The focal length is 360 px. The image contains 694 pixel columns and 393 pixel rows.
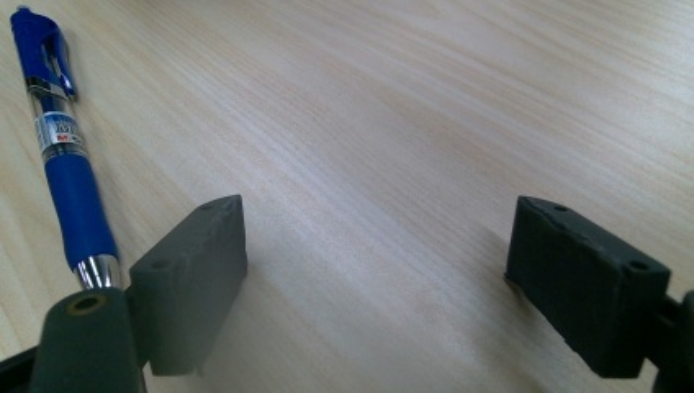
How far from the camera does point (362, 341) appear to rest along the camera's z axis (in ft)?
0.310

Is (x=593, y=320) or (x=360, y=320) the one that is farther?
(x=360, y=320)

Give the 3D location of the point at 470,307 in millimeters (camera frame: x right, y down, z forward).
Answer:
(35, 31, 99)

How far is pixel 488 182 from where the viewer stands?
11.8 centimetres

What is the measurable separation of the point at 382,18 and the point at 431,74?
0.130ft

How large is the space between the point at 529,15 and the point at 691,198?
0.325ft

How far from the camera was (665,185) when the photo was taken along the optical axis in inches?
4.63

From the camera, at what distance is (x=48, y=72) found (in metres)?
0.131

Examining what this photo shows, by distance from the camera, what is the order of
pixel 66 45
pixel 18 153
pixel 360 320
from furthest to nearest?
pixel 66 45, pixel 18 153, pixel 360 320

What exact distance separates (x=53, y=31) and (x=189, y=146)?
0.082 metres

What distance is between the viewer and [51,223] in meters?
0.111

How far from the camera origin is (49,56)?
136mm

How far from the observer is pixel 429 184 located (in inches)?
4.64

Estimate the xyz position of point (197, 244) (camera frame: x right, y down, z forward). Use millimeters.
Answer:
(-28, 9, 67)

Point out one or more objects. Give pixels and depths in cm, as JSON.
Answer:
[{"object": "pen", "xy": [64, 154], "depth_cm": 11.3}]

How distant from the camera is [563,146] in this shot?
0.125 metres

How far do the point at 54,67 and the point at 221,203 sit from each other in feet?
0.355

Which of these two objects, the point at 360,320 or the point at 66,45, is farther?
the point at 66,45
